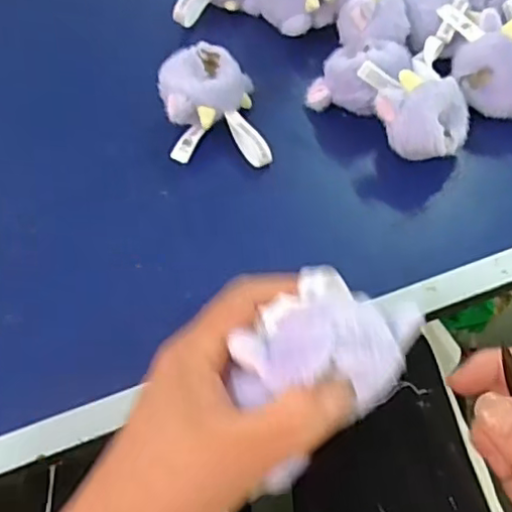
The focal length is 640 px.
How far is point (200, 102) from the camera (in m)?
0.40
